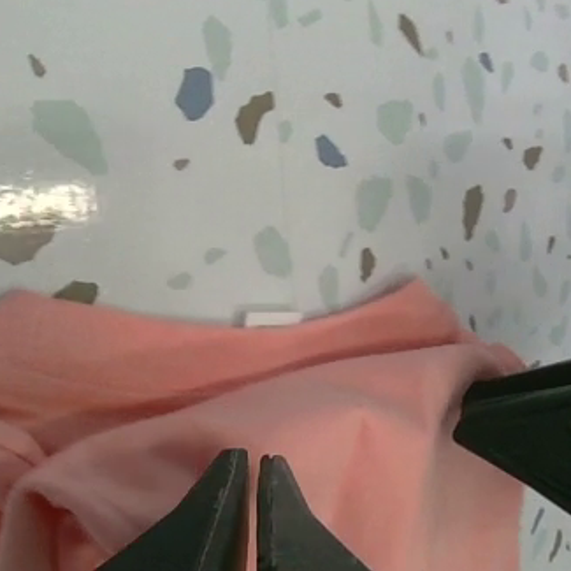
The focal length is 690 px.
lateral move to align with the pink fabric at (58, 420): 49 mm to the left.
the pink fabric depth along approach from the gripper tips: 19 mm.
